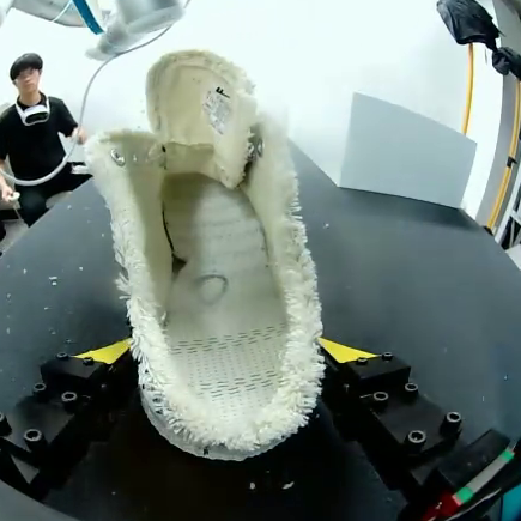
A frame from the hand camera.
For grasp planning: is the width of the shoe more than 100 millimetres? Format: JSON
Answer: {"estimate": false}
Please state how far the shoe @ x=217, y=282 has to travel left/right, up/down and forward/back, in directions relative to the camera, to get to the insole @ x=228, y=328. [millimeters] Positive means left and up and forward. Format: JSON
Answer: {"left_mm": -6, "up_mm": -20, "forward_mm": -21}
